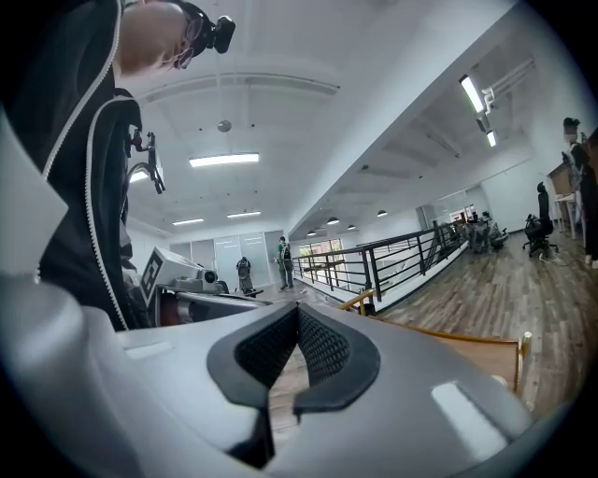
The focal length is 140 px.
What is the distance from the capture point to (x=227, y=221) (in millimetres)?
5720

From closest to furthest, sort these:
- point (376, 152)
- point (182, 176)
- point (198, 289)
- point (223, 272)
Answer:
point (198, 289), point (376, 152), point (182, 176), point (223, 272)

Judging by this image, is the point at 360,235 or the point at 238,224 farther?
the point at 360,235

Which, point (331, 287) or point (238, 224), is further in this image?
point (238, 224)

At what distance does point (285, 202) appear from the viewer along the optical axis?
597.9 centimetres

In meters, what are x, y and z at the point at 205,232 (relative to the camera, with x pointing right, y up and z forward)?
(-4.081, -0.018, 5.410)

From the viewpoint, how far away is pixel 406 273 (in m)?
2.315

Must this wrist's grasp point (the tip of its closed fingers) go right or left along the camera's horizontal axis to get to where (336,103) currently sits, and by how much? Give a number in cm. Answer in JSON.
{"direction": "right", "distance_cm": 61.7}

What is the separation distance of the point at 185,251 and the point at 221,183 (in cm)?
355.4

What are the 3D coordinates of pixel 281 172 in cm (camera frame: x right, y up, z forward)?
(-54.6, 182.1, 404.0)

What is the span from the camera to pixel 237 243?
5.665 metres

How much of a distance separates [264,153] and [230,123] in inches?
70.64

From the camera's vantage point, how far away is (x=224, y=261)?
537.8 centimetres

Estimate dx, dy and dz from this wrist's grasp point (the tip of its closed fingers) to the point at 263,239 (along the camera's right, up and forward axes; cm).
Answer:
(-153.7, -24.5, 584.0)

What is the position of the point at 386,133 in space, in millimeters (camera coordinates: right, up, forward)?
(934, 1076, 1191)

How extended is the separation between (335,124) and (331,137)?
0.255m

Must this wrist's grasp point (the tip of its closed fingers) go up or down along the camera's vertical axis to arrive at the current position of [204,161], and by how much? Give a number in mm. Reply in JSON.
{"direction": "up", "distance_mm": 1218}

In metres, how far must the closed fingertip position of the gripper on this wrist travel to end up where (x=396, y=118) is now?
1.745

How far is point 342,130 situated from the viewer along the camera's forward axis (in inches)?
73.86

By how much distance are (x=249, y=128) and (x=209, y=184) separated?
7.991ft

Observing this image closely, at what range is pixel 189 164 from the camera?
2.793 metres

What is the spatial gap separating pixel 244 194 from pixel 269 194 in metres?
0.951

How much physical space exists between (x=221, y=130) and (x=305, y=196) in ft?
8.874

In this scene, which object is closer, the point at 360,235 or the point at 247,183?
the point at 247,183

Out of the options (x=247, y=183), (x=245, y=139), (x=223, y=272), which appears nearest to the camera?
(x=245, y=139)

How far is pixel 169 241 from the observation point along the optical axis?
493.0 cm

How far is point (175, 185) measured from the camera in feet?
10.981
